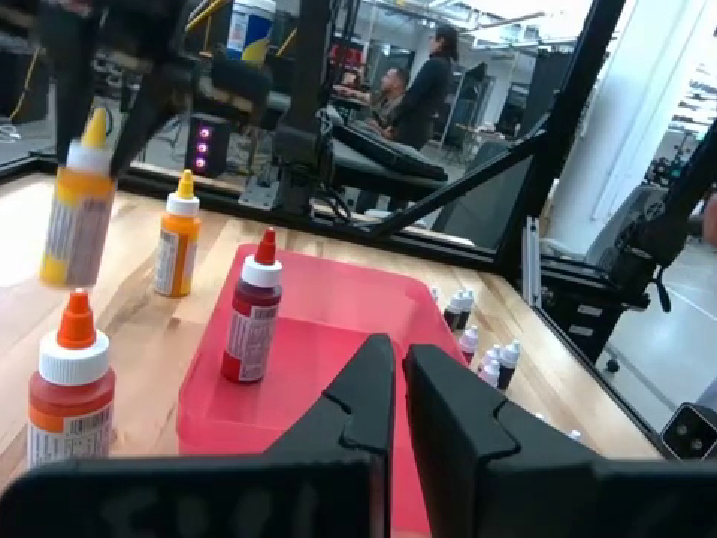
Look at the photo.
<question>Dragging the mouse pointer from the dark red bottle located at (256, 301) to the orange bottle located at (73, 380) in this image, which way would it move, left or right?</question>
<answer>left</answer>
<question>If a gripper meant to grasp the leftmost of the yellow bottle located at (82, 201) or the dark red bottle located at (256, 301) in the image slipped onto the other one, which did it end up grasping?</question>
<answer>the dark red bottle</answer>
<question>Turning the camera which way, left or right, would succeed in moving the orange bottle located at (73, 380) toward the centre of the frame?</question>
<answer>left</answer>
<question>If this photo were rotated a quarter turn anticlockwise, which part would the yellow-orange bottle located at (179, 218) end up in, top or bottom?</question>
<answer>bottom</answer>
